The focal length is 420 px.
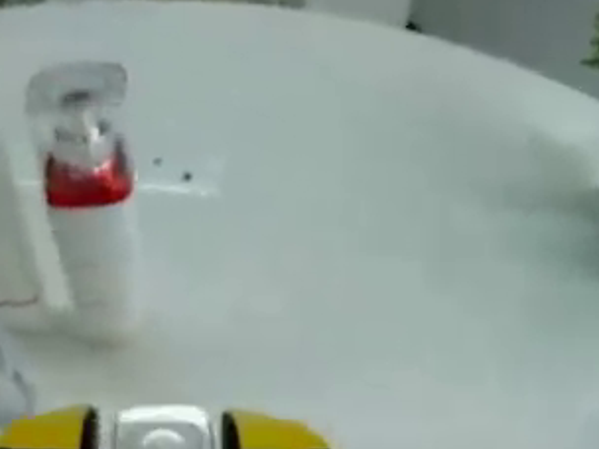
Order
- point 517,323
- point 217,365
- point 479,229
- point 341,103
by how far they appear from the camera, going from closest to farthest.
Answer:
point 217,365, point 517,323, point 479,229, point 341,103

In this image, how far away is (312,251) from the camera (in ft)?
1.164

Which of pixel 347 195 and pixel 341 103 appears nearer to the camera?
pixel 347 195

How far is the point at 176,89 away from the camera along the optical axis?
1.708 ft

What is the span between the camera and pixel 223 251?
32.9 centimetres

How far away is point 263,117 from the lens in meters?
0.510

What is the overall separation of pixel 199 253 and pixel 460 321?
23.4 centimetres

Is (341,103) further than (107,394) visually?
Yes

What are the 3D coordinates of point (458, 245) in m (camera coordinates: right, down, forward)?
(0.171, 0.020, 0.422)

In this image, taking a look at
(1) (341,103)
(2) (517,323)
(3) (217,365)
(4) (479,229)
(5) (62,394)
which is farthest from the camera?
(1) (341,103)

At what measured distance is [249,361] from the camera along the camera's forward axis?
26.7 centimetres

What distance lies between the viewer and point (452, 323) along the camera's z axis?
34.2cm

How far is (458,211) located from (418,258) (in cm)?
11.7

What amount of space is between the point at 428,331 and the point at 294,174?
20.7cm

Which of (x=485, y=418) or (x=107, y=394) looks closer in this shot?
(x=107, y=394)

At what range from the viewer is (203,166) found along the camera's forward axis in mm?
408

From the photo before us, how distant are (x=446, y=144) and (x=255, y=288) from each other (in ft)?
1.338

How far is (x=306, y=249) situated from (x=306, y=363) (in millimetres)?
106

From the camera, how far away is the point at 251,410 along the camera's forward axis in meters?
0.243

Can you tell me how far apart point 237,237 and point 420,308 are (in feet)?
0.553

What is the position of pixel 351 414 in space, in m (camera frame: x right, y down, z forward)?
(0.042, 0.124, 0.259)

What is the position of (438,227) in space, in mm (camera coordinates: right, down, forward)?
(152, 3, 435)

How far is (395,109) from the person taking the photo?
0.632 metres
